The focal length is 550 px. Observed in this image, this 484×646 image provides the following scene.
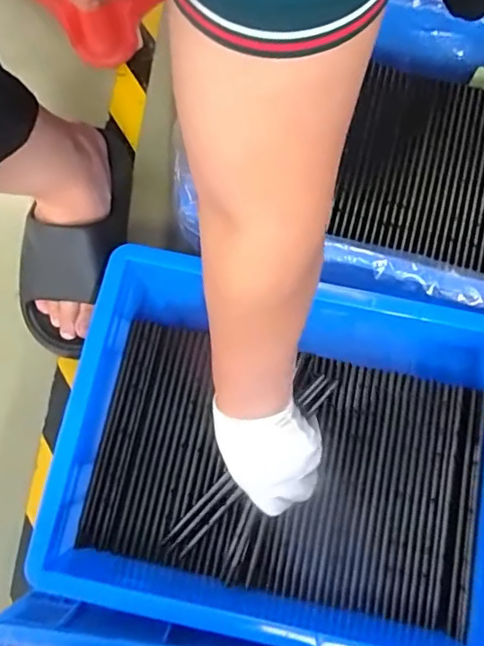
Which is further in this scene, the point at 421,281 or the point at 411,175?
the point at 411,175

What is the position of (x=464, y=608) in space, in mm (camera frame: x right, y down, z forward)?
(204, 257, 521)

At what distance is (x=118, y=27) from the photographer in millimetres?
611

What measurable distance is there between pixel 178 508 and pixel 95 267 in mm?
252

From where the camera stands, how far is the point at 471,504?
532mm

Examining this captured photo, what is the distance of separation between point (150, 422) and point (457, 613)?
0.339 metres

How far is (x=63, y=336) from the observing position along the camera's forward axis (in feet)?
1.871

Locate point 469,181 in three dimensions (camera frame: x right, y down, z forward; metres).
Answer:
(0.247, -0.156, 0.582)

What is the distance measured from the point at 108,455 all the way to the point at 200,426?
0.097m

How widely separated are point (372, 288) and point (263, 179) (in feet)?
0.959

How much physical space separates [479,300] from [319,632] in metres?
0.340

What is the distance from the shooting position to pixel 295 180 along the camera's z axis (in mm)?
264

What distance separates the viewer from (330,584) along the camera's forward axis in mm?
542

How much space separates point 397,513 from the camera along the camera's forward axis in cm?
54.8

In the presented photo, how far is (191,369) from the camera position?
1.925 ft

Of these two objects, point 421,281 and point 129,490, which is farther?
point 129,490

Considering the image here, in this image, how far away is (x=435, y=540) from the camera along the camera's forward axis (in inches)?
21.11

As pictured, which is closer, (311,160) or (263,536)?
(311,160)

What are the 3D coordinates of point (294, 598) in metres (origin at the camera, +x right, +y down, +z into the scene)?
(0.050, 0.258, 0.544)

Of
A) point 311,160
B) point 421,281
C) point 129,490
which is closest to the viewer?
point 311,160

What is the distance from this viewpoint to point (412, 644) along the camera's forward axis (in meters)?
0.523

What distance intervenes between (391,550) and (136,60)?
0.622m

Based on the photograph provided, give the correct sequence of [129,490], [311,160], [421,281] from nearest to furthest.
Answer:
[311,160] → [421,281] → [129,490]
